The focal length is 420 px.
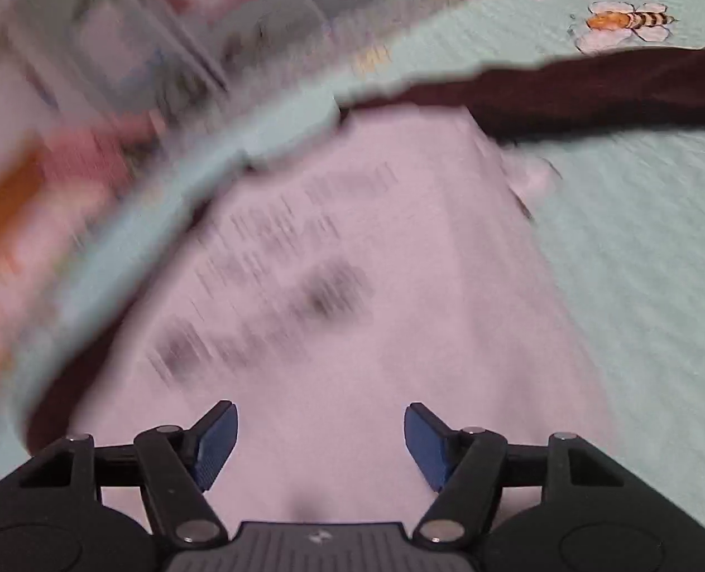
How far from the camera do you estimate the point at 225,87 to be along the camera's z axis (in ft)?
7.244

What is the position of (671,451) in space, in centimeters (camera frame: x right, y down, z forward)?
(11.9, 5.7, 11.1)

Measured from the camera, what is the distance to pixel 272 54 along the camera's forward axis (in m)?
2.094

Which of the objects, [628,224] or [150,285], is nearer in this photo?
[628,224]

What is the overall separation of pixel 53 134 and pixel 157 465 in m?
1.700

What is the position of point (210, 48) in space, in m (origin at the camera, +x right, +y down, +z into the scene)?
(-0.790, -1.393, 2.037)

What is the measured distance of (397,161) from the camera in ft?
1.107

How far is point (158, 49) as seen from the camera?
2.008m

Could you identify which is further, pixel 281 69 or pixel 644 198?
pixel 281 69

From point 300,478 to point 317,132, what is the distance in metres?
0.439

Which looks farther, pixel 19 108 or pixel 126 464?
pixel 19 108

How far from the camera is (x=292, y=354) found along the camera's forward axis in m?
0.247

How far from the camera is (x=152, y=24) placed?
1883 mm

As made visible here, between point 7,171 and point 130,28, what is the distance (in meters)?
1.197

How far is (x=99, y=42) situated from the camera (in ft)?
6.256

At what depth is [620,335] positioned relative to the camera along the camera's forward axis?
6.17 inches

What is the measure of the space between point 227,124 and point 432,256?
852 mm

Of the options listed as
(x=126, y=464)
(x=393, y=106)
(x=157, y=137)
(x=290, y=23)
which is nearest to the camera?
(x=126, y=464)

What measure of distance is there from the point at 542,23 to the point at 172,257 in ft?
1.900

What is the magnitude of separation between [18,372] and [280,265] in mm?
713

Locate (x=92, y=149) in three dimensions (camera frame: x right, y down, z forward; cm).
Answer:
(-87.9, -48.7, 117.7)

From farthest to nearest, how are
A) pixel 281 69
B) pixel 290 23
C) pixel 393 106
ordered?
pixel 290 23
pixel 281 69
pixel 393 106

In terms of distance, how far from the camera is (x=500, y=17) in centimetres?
53.4
